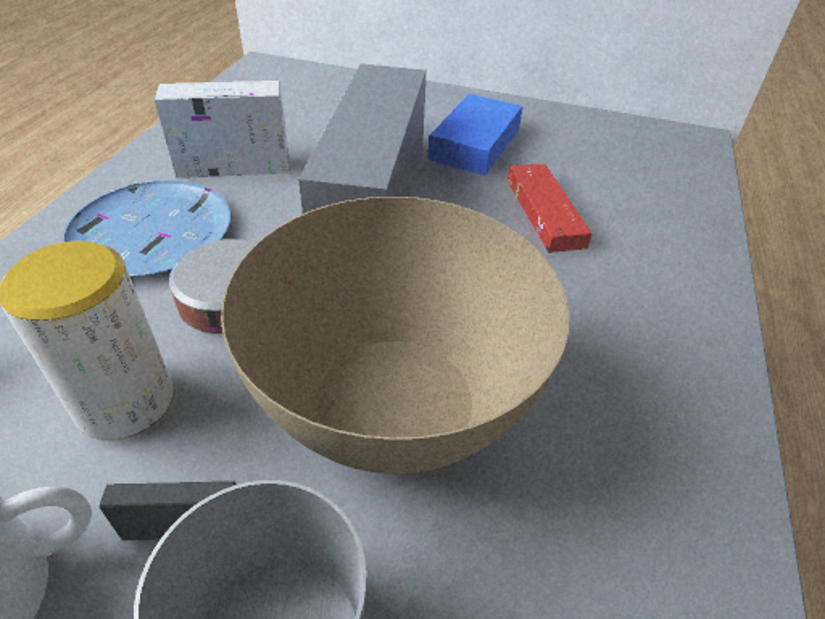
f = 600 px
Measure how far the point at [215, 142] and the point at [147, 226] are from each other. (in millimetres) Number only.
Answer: 112
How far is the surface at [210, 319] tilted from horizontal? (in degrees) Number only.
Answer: 90
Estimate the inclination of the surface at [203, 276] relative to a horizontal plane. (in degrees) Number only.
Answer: 0
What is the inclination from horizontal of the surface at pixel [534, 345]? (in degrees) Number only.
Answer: 68
